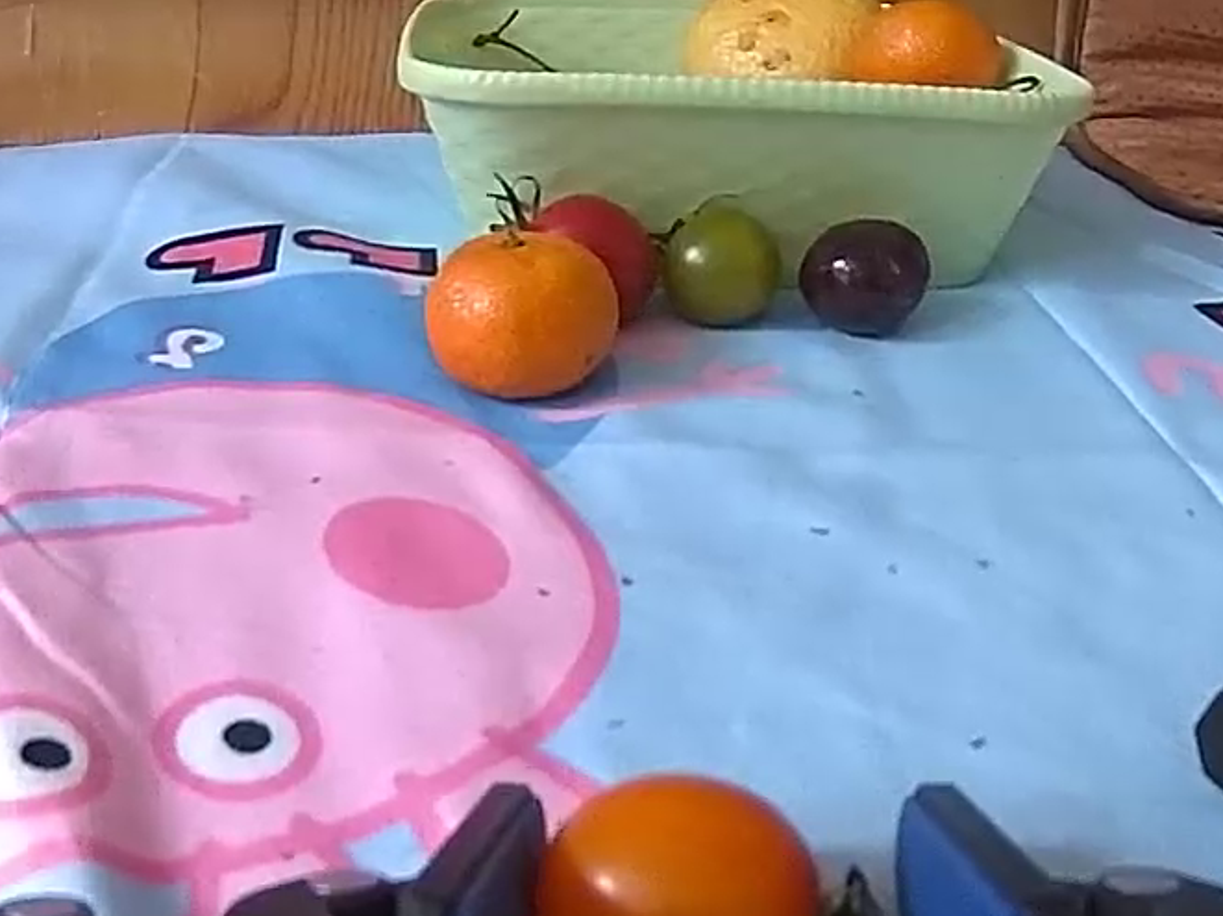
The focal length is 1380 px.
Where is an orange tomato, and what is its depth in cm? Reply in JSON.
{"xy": [672, 902], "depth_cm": 13.7}
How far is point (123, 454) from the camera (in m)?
0.243
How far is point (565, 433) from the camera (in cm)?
26.2
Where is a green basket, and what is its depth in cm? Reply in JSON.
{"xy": [600, 115], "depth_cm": 29.4}
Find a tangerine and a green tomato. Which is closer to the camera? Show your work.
Tangerine: pixel (518, 317), depth ≈ 26.0 cm
Green tomato: pixel (724, 265), depth ≈ 30.3 cm
Comparison: 26.0 < 30.3
Closer to the camera: tangerine
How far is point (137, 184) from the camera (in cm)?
38.0
